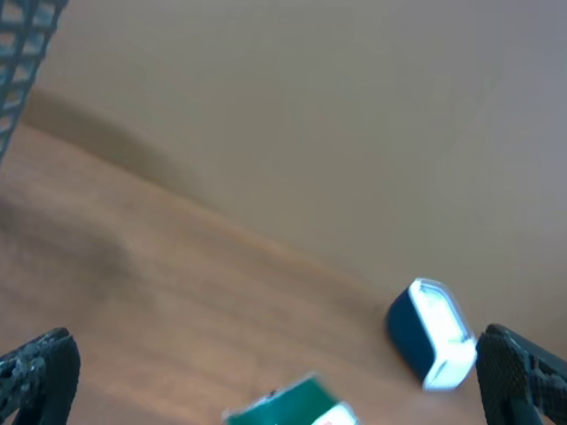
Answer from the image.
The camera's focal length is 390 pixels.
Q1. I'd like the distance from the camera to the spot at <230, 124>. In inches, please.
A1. 23.1

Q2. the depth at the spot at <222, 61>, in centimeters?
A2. 55.0

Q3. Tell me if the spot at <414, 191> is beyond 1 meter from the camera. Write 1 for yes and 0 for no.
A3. 0

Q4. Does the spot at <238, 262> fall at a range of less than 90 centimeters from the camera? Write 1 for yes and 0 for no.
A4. 1

